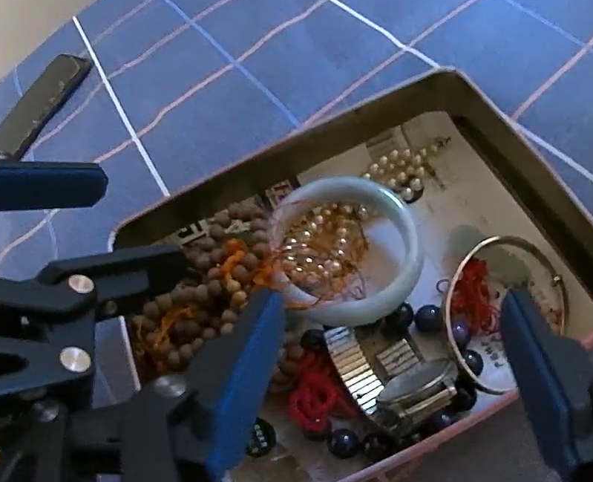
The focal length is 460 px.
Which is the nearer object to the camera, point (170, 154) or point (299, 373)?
point (299, 373)

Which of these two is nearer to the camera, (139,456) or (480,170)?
(139,456)

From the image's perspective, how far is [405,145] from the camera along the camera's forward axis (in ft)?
0.790

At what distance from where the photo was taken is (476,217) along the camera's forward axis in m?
0.216

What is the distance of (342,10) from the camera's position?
1.022ft

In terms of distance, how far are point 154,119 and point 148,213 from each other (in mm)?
120

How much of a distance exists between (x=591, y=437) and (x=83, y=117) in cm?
38.3

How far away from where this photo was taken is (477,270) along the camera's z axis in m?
0.193

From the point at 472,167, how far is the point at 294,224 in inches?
3.90

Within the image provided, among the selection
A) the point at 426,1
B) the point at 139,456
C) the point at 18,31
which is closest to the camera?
the point at 139,456

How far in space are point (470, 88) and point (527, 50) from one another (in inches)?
3.77

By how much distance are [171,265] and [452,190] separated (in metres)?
0.149

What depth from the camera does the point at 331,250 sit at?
218 millimetres

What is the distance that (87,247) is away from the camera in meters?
0.276

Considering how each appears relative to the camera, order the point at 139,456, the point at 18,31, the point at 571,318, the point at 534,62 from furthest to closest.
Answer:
the point at 18,31, the point at 534,62, the point at 571,318, the point at 139,456

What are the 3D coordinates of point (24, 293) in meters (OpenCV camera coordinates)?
(-0.068, 0.015, 0.098)

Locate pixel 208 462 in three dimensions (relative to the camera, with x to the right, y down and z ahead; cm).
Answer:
(-1.6, 3.8, 7.1)

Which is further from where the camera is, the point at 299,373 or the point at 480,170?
the point at 480,170

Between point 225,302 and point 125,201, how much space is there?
0.131m

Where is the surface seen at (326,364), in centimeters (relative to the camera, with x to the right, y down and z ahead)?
(1.2, 5.4, 19.4)

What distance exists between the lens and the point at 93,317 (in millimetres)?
110

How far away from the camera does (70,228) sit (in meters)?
0.289

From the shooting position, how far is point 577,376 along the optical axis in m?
0.073
